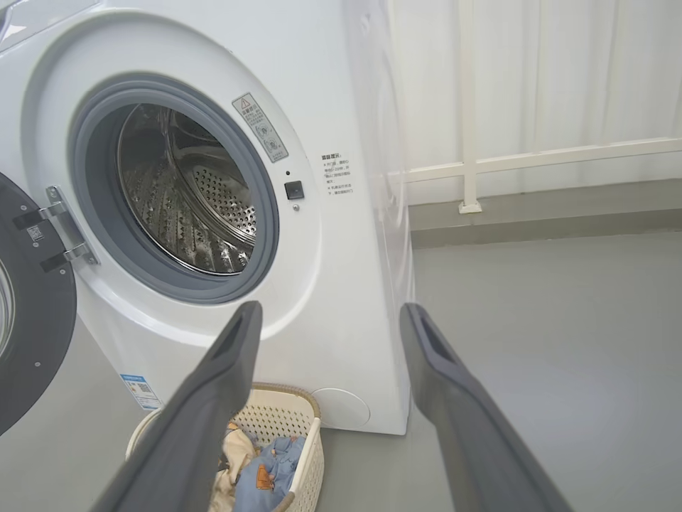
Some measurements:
1. Please tell me the depth of the surface at 632,389 as seen from the camera. Give it in cm. Spell it out.
Sixty-two centimetres.
2. Quick one: depth of the surface at 464,391 in cm? Spell it out.
Seven centimetres.
3. What is the Euclidean distance between the surface at 632,389 and the surface at 538,414 in cm? Spell it out.
Eighteen centimetres.
4. Of the surface at 46,189 and the surface at 538,414, which has the smaller depth?
The surface at 46,189.
5. Could you estimate how far the surface at 633,478 is from the camera in cm? Spell it out.
Forty-nine centimetres.
6. Say the depth of the surface at 571,243. Give it in cm. Spell it out.
One hundred twelve centimetres.
7. Please estimate how far the surface at 46,189 lies from the surface at 201,336. Give it in cm. Spell it out.
Thirty-four centimetres.
